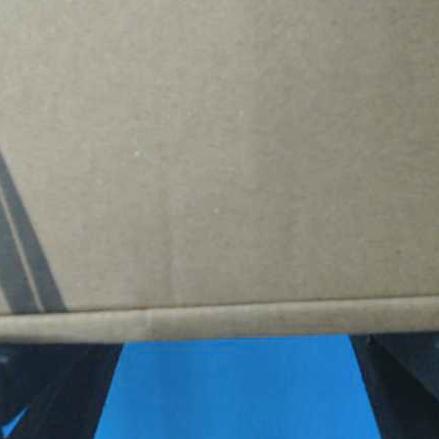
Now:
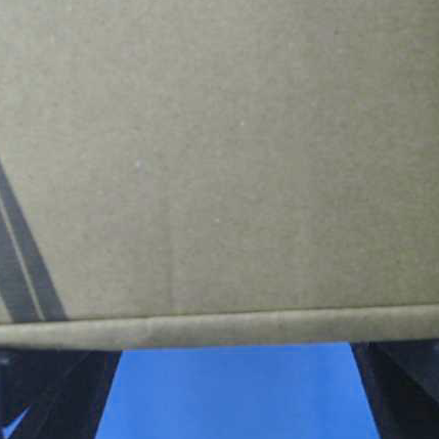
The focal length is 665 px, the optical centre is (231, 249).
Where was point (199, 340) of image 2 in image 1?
moved
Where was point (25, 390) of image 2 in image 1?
on the gripper
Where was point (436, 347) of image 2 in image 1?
on the gripper
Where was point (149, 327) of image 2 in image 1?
moved
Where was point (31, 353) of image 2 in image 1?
on the gripper
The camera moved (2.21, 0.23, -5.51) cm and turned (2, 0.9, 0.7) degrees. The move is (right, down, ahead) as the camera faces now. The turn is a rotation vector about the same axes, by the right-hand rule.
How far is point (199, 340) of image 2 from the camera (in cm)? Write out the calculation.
In image 1: it moved, so can't triangulate
Depth ≈ 9.7 cm
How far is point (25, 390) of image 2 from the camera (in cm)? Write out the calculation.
In image 1: it moves with the camera, so can't triangulate
Depth ≈ 9.9 cm
